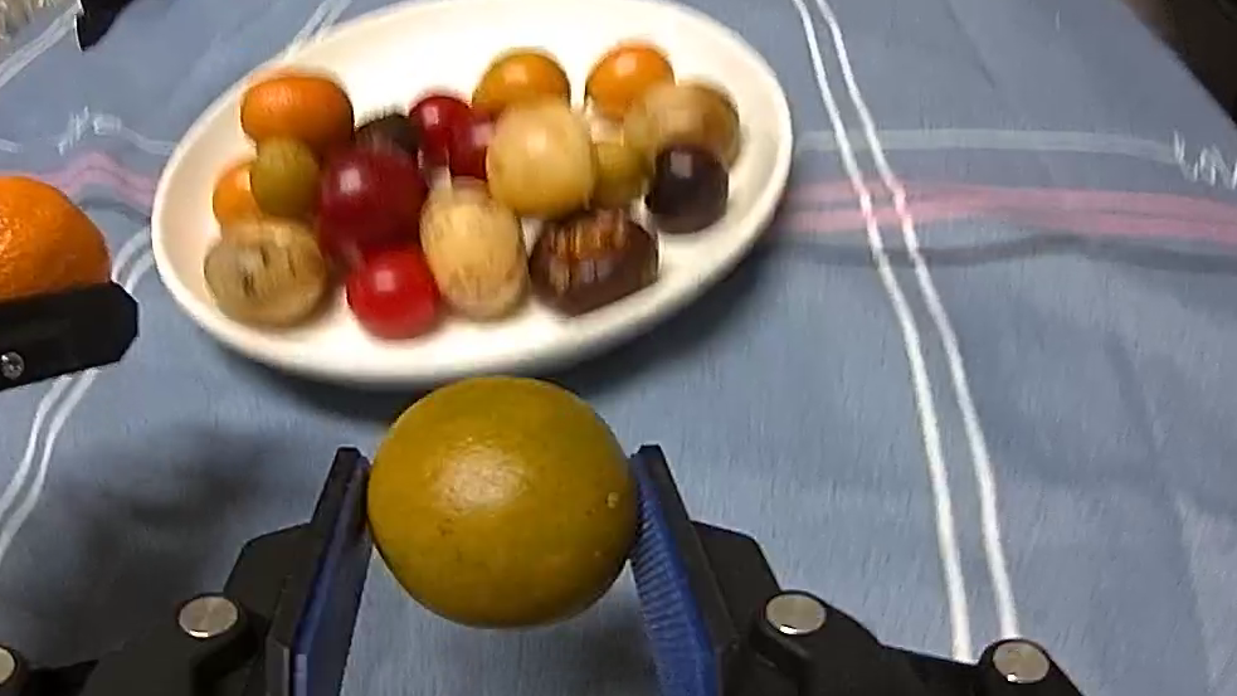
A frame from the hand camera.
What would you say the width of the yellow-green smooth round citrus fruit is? 3.8 cm
